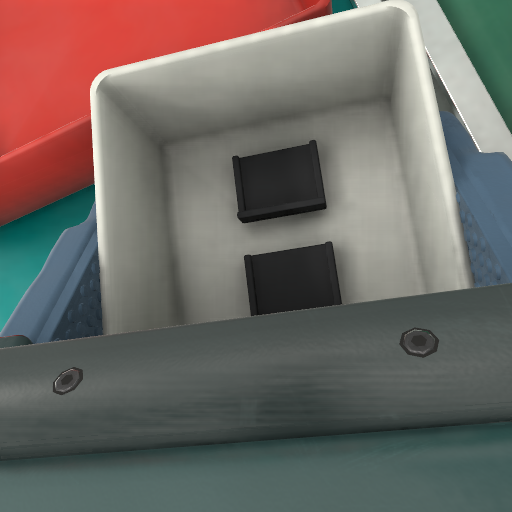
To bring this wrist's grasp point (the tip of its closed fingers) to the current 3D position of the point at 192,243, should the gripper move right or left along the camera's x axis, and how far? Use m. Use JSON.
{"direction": "left", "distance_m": 0.029}

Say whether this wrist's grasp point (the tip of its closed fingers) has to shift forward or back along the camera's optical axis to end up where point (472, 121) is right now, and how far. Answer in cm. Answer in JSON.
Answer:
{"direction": "forward", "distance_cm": 2.9}

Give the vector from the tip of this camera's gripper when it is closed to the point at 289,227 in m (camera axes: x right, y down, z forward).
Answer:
(0.006, 0.018, 0.008)

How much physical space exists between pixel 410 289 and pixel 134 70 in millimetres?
106

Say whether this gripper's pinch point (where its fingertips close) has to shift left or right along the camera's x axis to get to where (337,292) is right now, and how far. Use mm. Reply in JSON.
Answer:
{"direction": "right", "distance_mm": 20}

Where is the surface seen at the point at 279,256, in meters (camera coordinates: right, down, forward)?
(0.008, 0.000, 0.154)

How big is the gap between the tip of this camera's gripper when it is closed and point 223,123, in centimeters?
2.9

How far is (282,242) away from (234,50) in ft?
0.21

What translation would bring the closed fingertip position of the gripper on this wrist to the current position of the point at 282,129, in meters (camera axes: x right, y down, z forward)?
(0.004, -0.018, 0.015)

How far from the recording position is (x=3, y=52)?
0.24 metres

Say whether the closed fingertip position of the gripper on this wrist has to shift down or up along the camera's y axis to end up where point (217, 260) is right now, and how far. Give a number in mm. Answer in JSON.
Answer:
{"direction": "down", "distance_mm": 30}

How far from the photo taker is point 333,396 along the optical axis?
0.06 metres

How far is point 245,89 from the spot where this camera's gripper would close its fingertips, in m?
0.03

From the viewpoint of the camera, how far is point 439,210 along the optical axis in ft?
0.36

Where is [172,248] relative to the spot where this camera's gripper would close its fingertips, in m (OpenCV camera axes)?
(-0.036, 0.025, 0.014)

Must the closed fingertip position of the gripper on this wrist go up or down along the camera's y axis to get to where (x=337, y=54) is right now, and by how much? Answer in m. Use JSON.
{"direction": "up", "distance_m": 0.030}

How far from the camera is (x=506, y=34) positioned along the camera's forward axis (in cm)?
19.0

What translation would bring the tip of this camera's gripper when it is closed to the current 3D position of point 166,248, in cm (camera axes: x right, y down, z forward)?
(-3.8, 2.5, 1.0)

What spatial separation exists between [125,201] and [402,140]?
0.09 m

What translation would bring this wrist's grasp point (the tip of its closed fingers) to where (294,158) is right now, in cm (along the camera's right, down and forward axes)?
(0.7, -0.6, 0.8)
